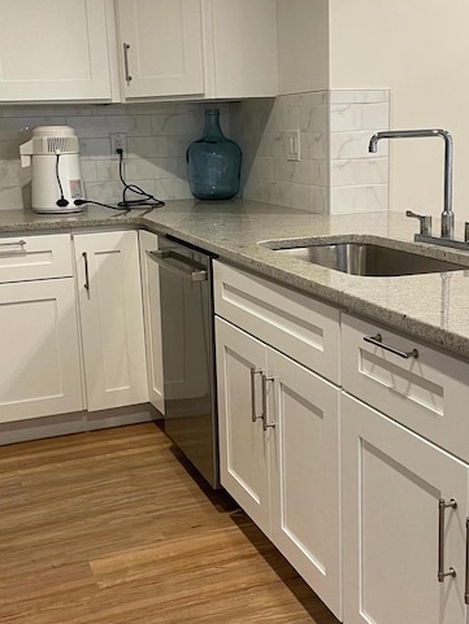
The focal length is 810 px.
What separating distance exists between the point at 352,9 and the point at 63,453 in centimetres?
200

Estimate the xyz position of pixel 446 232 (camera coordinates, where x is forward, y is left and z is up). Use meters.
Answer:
(2.26, -0.59, 0.22)

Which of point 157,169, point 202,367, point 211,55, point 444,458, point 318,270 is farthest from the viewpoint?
point 157,169

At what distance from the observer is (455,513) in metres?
1.40

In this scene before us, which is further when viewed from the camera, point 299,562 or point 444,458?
point 299,562

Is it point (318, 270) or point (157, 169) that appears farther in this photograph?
point (157, 169)

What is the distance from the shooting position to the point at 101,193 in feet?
12.2

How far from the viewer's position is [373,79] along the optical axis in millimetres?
2942

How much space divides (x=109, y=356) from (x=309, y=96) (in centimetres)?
131

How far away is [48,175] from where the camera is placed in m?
3.33

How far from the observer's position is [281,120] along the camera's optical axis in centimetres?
329

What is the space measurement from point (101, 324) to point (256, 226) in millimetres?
892

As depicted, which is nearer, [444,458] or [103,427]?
[444,458]

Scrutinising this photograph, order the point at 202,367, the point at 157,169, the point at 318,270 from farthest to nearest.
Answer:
1. the point at 157,169
2. the point at 202,367
3. the point at 318,270

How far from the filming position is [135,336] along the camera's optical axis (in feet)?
11.1

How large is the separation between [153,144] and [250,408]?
71.6 inches

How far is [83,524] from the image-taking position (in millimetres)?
2640

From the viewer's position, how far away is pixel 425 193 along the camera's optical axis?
310cm

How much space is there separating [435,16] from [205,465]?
1827 mm

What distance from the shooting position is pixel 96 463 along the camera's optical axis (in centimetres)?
311

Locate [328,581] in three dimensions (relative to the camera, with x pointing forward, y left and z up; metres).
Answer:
(1.95, -0.22, -0.64)

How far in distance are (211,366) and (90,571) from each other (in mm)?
708

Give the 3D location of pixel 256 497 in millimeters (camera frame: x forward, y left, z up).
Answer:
(2375, -63, -536)
